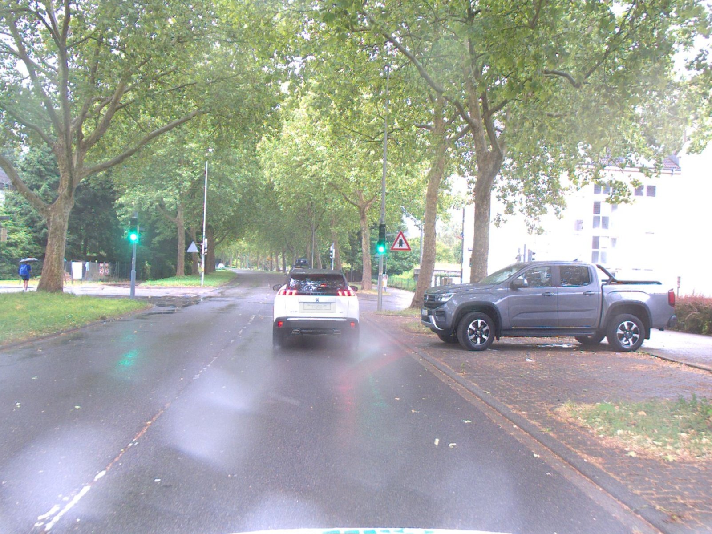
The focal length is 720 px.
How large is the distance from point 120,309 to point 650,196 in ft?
150

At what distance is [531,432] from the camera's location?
23.5 ft

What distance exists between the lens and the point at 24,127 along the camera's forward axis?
109ft

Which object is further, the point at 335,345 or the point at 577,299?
the point at 577,299

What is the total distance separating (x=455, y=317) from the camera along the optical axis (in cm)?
1459

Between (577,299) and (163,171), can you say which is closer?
(577,299)

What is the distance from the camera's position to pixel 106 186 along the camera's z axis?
196 feet

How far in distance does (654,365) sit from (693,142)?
8732 millimetres

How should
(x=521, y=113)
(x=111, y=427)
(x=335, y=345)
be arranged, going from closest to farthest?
(x=111, y=427), (x=335, y=345), (x=521, y=113)

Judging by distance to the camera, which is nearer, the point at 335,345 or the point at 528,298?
the point at 335,345

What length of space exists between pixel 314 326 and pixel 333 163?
38.2 meters

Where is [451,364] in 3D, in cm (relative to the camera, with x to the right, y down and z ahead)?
(161, 158, 1224)

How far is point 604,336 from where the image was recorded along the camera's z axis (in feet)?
54.9

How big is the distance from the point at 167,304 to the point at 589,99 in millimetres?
19234

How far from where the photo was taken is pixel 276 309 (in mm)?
13948

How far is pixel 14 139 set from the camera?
1297 inches

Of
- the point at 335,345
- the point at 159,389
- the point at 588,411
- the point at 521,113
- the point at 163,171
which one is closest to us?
the point at 588,411

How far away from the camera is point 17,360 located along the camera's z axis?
1147 centimetres

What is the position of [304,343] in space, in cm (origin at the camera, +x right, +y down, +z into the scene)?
(-101, 143, 1403)

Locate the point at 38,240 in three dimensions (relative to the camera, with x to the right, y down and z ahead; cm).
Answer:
(-2480, -199, 5562)

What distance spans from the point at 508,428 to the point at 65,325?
12.3 meters

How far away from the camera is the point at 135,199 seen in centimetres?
5267

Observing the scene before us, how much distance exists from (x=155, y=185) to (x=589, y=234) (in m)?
33.4
